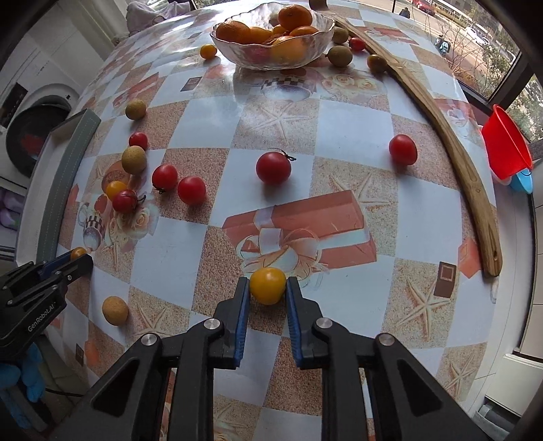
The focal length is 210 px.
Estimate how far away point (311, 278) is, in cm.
12.8
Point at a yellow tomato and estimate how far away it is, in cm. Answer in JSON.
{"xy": [266, 282], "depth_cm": 11.5}
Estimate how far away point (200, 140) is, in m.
0.163
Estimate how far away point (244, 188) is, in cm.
14.7
